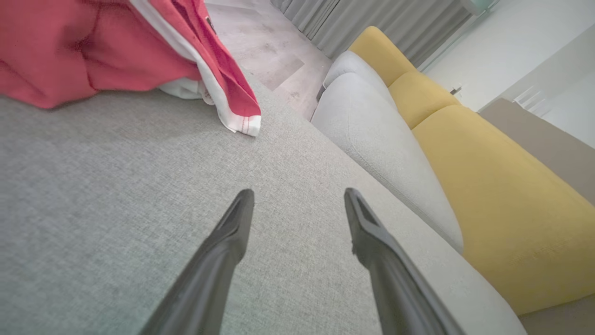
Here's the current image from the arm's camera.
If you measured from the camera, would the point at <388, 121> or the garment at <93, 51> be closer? the garment at <93, 51>
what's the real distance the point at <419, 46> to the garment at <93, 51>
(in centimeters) approximately 385.5 centimeters
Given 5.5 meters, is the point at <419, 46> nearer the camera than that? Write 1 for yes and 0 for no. 1
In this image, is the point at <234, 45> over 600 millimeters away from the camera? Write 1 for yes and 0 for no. 1
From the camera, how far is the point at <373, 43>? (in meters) approximately 2.418 meters
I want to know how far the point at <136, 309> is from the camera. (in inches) approximately 4.2 inches
